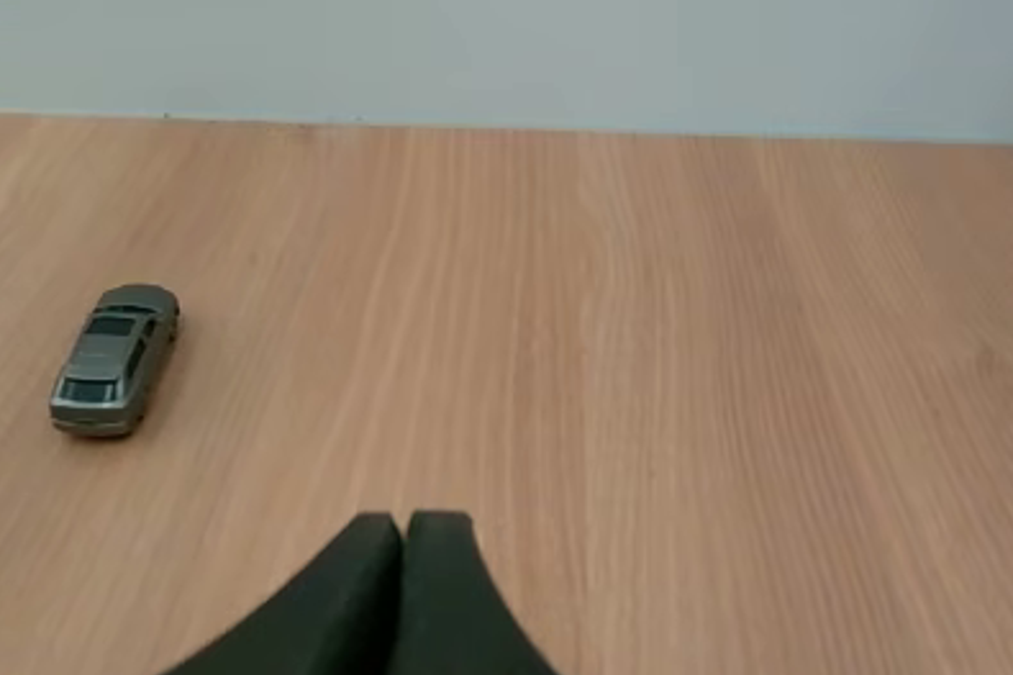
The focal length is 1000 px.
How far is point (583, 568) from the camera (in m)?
0.272
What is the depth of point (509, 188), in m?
0.441
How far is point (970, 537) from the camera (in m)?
0.283
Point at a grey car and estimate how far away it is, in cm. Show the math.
Position in the image: (121, 347)
Endpoints: (74, 343), (157, 377)
Apparent span = sqrt((157 - 74)^2 + (377 - 343)^2) = 90 px
Actual span ≈ 2.7 cm
Depth = focal length * actual span / apparent span = 1000 * 2.7 / 90 = 30.0 cm
